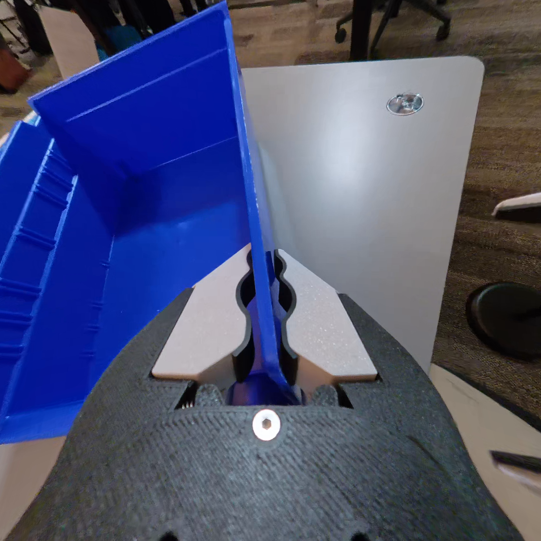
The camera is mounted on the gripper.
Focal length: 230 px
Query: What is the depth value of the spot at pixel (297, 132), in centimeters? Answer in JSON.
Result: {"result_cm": 26.3}
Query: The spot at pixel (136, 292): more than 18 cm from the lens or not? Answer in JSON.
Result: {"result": true}
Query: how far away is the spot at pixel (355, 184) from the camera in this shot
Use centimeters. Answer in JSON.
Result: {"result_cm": 21.7}
